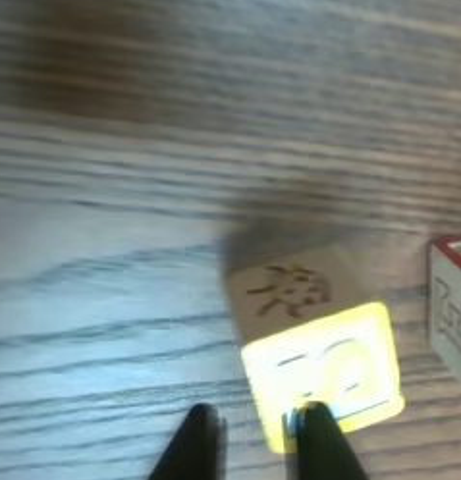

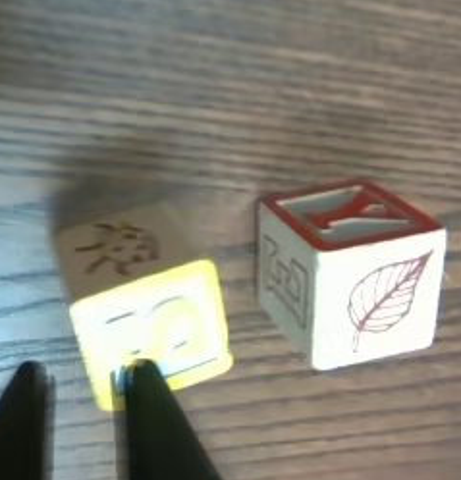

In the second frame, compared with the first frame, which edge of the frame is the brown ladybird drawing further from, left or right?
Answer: right
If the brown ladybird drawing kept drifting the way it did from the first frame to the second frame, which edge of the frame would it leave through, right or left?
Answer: left
